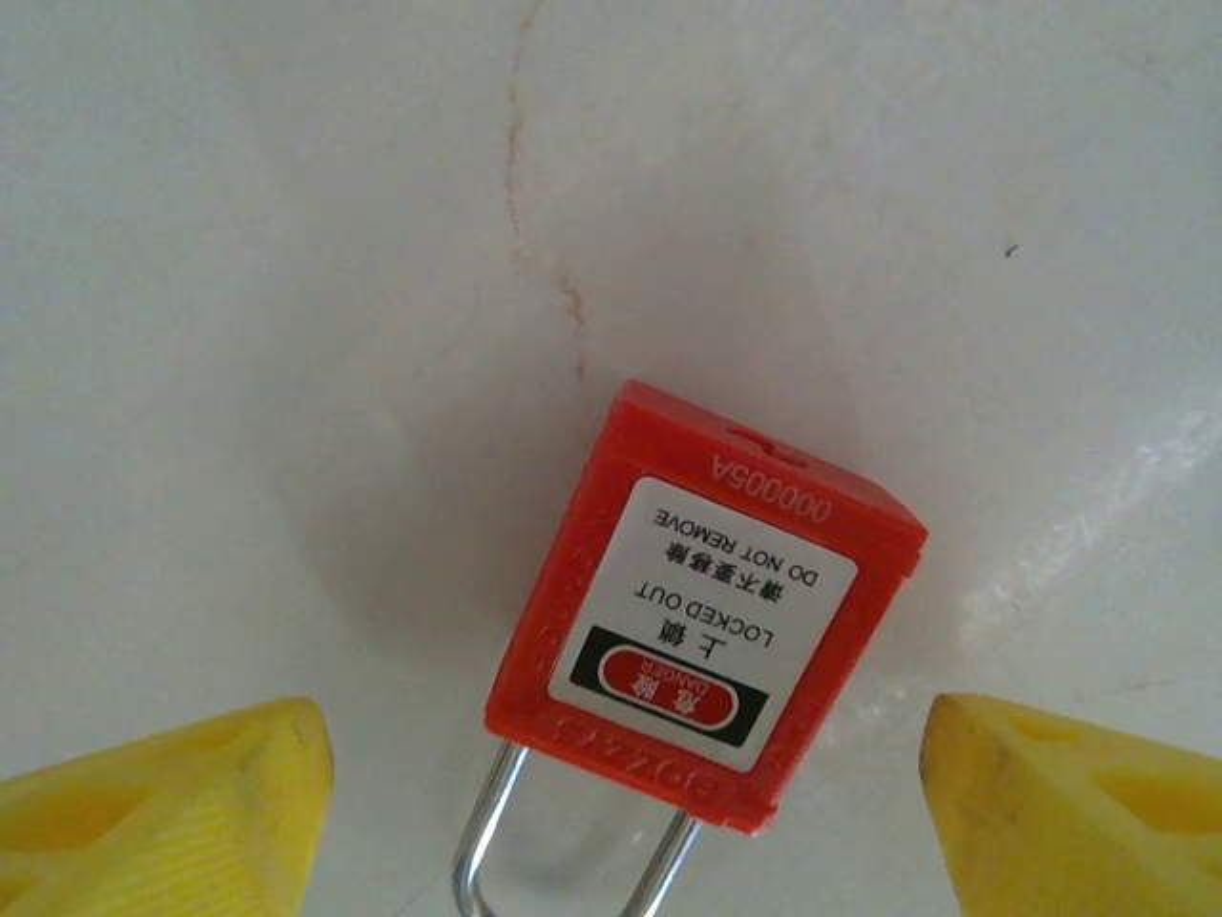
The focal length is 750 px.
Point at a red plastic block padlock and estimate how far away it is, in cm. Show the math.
Position in the image: (722, 574)
Edges: (516, 631), (800, 754)
Size in pixels = sqrt((800 - 516)**2 + (754 - 631)**2) = 309 px
Physical size ~ 3.7 cm
Depth = focal length * physical size / size in pixels = 750 * 3.7 / 309 = 9.0 cm
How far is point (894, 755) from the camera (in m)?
0.112
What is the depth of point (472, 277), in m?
0.098
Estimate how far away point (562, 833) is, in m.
0.119
